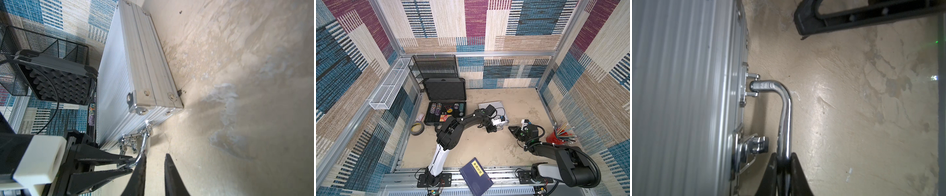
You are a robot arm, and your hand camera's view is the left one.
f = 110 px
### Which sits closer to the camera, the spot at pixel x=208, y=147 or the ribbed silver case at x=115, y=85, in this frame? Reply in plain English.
That's the spot at pixel x=208, y=147.

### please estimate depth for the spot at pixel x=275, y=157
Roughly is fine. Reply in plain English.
7 cm or so.

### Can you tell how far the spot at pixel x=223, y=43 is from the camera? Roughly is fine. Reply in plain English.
That's 10 cm.

